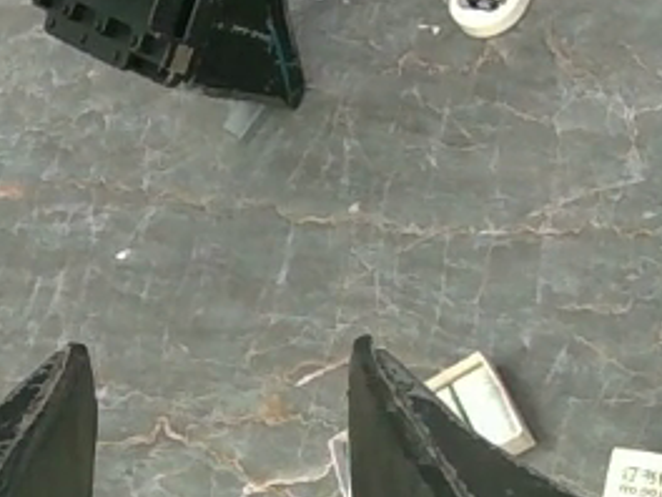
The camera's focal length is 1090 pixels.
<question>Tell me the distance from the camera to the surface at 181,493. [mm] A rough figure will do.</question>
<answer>About 374mm.</answer>
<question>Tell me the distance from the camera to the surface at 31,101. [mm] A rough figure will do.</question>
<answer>About 511mm.</answer>
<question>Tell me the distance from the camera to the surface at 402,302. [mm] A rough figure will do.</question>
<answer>About 364mm.</answer>
